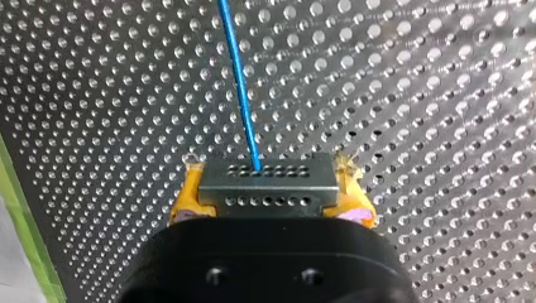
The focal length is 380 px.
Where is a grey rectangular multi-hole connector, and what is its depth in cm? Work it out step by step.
Location: (287, 191)
Opposite edges: (198, 192), (336, 184)
Apparent span = √((336 - 198)² + (192 - 184)²) = 138 px
Physical span ≈ 4.3 cm
Depth = focal length · physical span / apparent span = 380 · 4.3 / 138 = 11.8 cm
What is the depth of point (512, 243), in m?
0.310
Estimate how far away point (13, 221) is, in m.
0.501
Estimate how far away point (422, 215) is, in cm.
32.3
